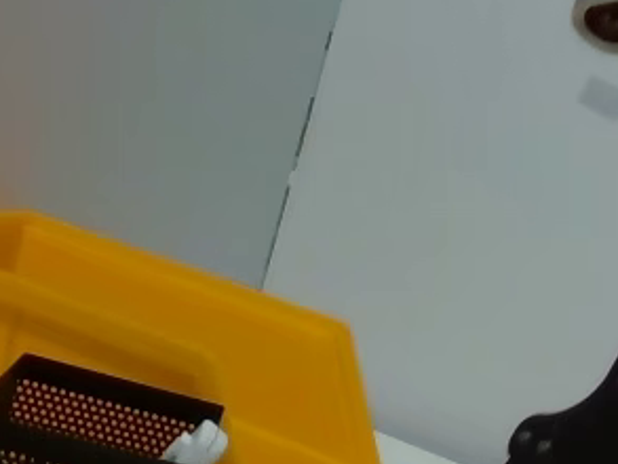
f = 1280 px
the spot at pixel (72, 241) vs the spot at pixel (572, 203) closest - The spot at pixel (72, 241).
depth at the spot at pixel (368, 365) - 91.9 centimetres.
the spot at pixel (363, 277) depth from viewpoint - 91.5 centimetres.
